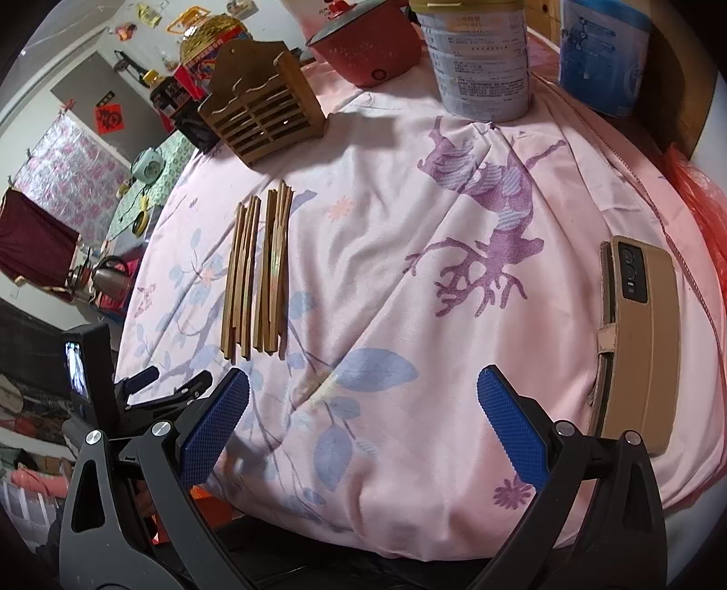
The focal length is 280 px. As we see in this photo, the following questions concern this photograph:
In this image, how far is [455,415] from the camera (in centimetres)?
17.3

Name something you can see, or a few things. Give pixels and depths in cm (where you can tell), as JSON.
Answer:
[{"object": "blue canister", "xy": [604, 59]}, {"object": "tan case", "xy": [641, 336]}, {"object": "chopsticks", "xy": [246, 278], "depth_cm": 29.8}, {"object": "white tin", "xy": [481, 63], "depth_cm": 20.1}, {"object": "wooden holder", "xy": [263, 118], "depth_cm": 32.3}, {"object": "red electric pot", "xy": [368, 49], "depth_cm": 29.6}]

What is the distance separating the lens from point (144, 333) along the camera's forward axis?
354mm

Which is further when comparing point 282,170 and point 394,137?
point 282,170

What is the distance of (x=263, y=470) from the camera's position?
200 mm

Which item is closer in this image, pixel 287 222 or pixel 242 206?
pixel 287 222

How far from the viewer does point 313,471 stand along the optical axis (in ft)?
0.609

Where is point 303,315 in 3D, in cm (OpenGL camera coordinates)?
(-5.6, -2.3, -25.3)

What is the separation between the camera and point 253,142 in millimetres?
357

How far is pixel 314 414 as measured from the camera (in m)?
0.210

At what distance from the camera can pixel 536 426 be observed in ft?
0.222

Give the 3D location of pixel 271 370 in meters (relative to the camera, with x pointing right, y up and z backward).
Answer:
(-0.086, -0.074, -0.243)

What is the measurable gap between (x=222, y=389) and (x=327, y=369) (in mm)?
134

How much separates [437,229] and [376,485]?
0.710 ft

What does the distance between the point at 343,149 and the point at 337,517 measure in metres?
0.396

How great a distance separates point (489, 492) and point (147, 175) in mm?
2043

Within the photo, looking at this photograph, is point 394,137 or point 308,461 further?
point 394,137

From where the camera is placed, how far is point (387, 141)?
30.8cm
